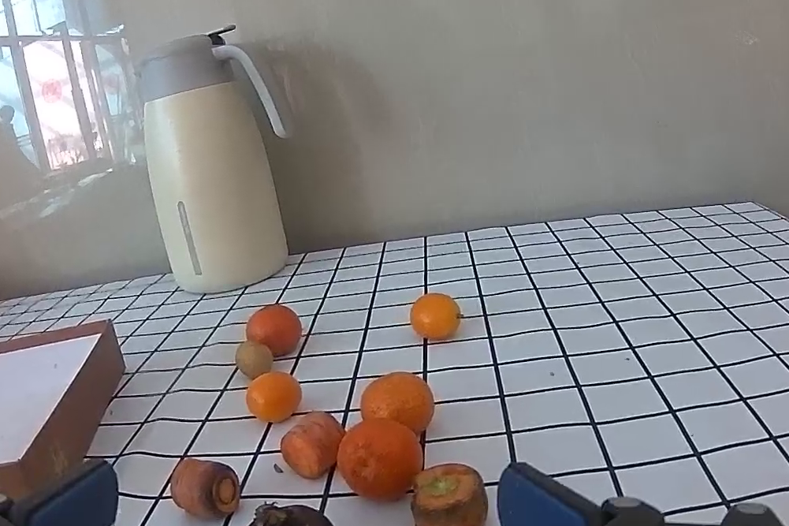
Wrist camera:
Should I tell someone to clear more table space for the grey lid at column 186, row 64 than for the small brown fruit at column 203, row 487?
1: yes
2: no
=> 1: yes
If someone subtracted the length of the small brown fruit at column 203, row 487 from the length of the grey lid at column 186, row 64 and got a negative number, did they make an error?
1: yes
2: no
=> 1: yes
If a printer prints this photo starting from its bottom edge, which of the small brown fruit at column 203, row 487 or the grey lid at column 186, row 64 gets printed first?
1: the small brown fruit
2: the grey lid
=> 1: the small brown fruit
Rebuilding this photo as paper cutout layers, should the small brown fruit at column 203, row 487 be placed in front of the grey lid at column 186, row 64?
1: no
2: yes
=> 2: yes
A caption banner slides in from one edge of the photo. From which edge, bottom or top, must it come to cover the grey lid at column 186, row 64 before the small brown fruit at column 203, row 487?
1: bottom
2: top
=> 2: top
